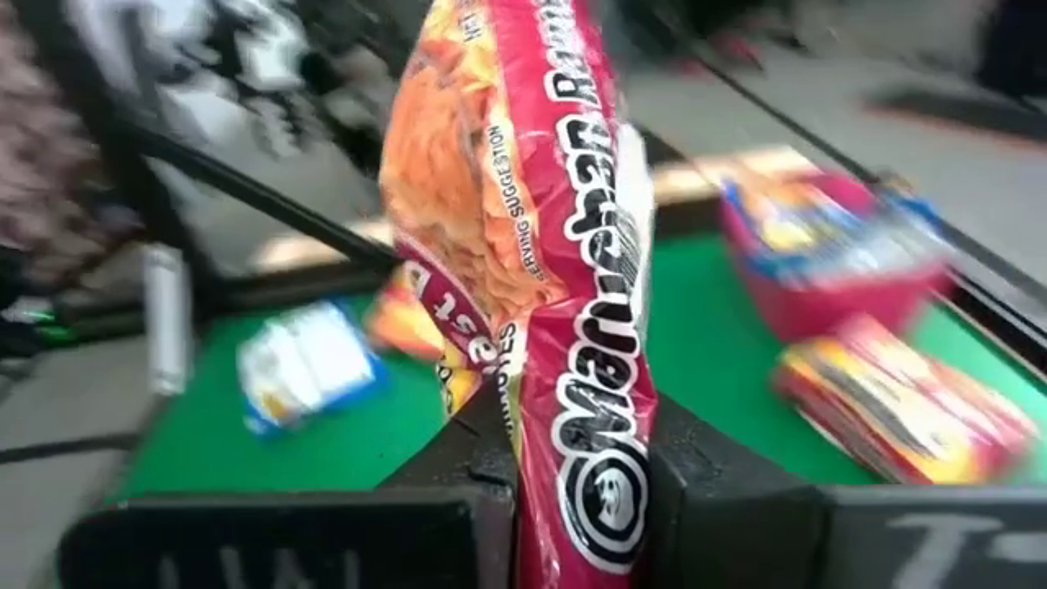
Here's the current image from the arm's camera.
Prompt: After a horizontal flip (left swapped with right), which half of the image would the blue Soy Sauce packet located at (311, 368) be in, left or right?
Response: Right

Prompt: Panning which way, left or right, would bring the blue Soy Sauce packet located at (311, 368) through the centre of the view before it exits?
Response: Left

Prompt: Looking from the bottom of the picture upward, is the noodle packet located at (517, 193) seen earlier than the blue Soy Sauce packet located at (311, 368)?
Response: No

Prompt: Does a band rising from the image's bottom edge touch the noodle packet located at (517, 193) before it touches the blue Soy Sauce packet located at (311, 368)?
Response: No

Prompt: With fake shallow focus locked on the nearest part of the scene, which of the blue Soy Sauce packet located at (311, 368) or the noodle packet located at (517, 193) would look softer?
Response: The blue Soy Sauce packet

